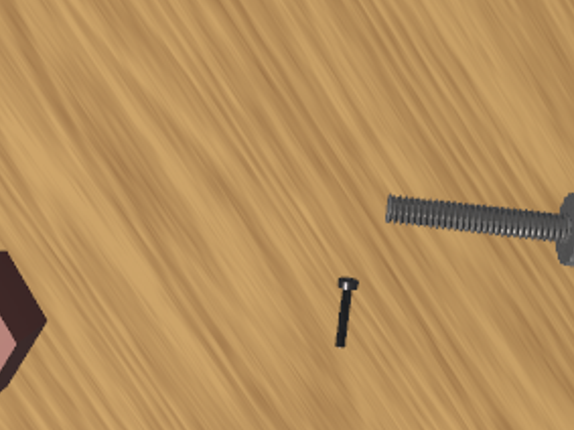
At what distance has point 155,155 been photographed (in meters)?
0.208

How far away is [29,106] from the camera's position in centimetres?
20.8

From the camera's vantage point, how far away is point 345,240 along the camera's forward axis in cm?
20.8

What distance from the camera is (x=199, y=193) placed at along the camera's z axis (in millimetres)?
209

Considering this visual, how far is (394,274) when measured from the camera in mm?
208

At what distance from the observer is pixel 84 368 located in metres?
0.218

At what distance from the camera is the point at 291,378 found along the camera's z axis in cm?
21.5
